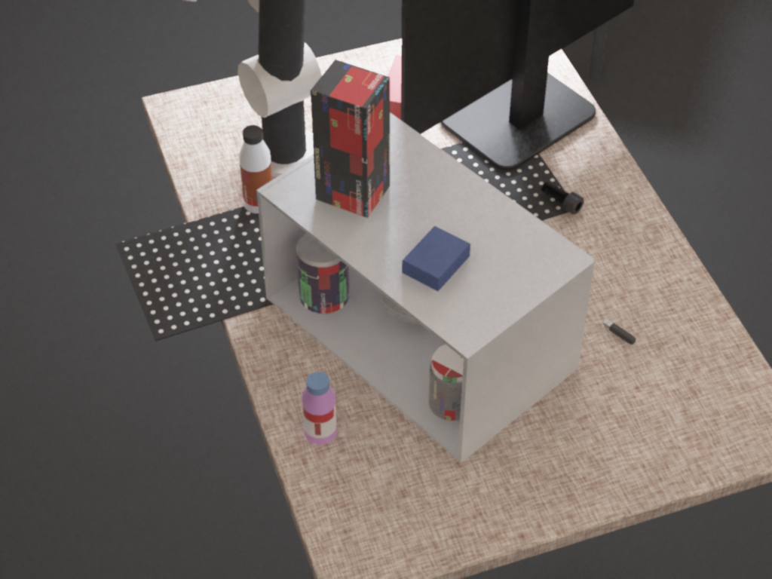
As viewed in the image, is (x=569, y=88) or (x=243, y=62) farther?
(x=569, y=88)

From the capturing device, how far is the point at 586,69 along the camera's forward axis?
3591 mm

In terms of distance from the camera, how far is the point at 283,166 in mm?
2372

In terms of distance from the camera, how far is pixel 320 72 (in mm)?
2268

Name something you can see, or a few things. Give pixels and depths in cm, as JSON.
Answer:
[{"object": "monitor", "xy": [485, 58], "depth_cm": 232.2}, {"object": "box", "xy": [436, 258], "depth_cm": 195.2}]

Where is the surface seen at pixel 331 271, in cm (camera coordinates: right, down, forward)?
(-7.7, -2.5, 213.8)

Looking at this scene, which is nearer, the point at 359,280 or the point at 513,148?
the point at 359,280

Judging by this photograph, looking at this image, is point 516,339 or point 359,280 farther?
point 359,280

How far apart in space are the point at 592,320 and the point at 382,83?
1.714ft

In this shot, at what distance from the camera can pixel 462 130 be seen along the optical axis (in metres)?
2.461

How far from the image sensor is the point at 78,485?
2822mm

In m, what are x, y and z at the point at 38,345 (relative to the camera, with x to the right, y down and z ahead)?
(-0.693, 0.112, 3.041)

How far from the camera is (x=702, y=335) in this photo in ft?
7.200

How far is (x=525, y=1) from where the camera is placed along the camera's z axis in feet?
7.460

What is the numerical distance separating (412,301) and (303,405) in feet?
0.708

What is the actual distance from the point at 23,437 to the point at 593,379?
1.245 metres

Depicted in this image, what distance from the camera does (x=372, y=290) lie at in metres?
2.239

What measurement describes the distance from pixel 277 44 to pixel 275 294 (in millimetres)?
363
